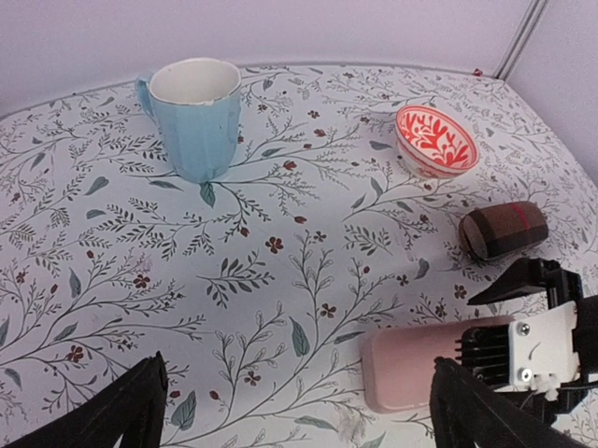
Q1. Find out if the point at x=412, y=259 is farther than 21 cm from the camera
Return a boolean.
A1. True

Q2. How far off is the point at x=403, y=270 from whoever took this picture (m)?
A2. About 0.302 m.

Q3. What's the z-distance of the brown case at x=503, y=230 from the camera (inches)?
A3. About 11.9 in.

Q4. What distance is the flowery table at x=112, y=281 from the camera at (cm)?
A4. About 25.2 cm.

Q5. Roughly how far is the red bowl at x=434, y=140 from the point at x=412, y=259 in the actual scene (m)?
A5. About 0.184 m.

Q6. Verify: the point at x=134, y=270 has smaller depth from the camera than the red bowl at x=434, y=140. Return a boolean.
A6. True

